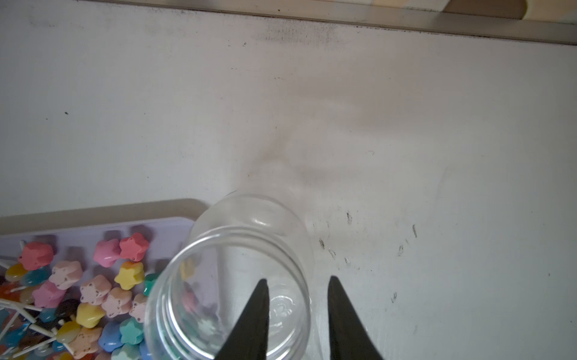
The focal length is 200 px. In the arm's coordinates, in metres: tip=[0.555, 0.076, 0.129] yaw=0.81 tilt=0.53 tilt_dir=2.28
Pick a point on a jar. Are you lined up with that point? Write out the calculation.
Jar: pixel (195, 288)
Where the gripper would land: (287, 236)
Gap right in the picture ≈ -0.088 m
Gap up in the picture ≈ -0.044 m
Picture right, in the arm's axes = (cos(yaw), sin(yaw)) = (cos(0.81), sin(0.81)) = (0.689, 0.724)
Picture up, in the arm's axes = (-sin(yaw), cos(yaw)) = (-0.724, 0.689)
Move = gap right × picture right + gap up × picture up = -0.088 × (0.689, 0.724) + (-0.044) × (-0.724, 0.689) = (-0.029, -0.094) m
Goal = tip + move = (0.555, 0.076) + (-0.029, -0.094) = (0.526, -0.018) m
Length of the move = √((-0.029)² + (-0.094)²) = 0.098 m
Lined up (within 0.02 m)? 0.098 ≥ 0.02, so no
